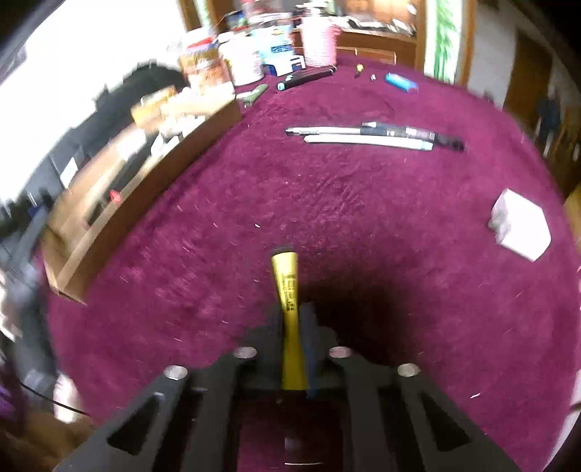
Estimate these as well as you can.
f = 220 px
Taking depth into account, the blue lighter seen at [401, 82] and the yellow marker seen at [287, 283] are 456 millimetres apart.
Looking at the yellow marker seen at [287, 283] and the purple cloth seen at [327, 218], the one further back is the purple cloth.
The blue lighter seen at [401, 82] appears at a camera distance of 306 millimetres.
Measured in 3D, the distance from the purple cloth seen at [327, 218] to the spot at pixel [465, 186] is 163 millimetres.
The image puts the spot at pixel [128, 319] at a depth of 146 millimetres.
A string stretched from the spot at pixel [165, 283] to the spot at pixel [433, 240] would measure 216 millimetres.
